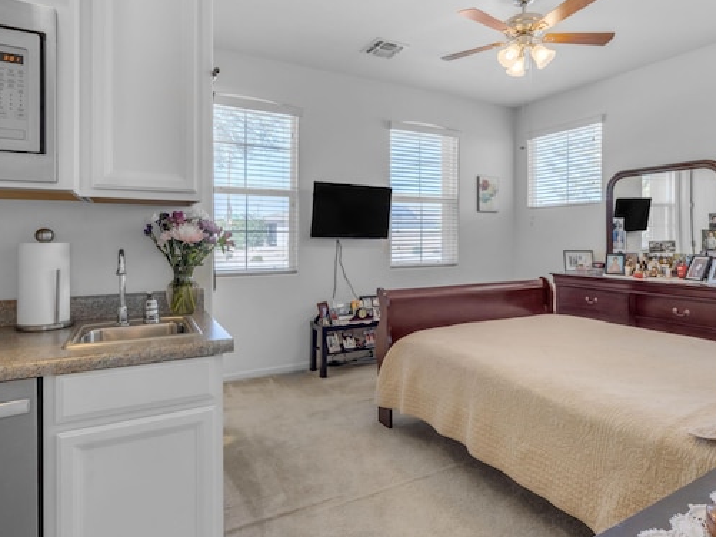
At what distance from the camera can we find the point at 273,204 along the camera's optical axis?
4080mm

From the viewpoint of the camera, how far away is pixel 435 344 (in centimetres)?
263

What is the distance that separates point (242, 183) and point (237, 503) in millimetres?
2658

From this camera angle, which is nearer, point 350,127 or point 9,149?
point 9,149

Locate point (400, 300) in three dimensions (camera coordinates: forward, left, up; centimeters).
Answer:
(292, -28, -21)

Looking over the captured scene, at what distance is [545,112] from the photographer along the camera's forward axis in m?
5.09

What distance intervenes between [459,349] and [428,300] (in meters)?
0.59

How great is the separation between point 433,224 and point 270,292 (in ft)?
6.67

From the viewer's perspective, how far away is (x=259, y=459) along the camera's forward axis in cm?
253

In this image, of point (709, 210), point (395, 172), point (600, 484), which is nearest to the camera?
point (600, 484)

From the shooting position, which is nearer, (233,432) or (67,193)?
(67,193)

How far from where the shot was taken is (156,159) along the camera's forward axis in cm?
166

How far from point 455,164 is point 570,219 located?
138 centimetres

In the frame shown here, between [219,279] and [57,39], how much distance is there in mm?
2584

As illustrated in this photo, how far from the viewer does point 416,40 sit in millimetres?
3590

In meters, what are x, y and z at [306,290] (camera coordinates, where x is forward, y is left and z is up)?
(4.26, 0.50, -0.21)

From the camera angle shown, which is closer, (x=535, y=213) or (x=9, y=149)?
(x=9, y=149)

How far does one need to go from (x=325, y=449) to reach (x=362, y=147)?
292 cm

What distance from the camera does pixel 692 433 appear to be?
1.47 m

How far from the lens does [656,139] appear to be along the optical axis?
410cm

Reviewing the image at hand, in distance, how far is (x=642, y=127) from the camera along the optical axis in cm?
420

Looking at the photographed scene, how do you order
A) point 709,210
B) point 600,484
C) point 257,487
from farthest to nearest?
1. point 709,210
2. point 257,487
3. point 600,484

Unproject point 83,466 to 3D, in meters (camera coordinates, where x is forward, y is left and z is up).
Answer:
(1.24, 0.78, -0.56)
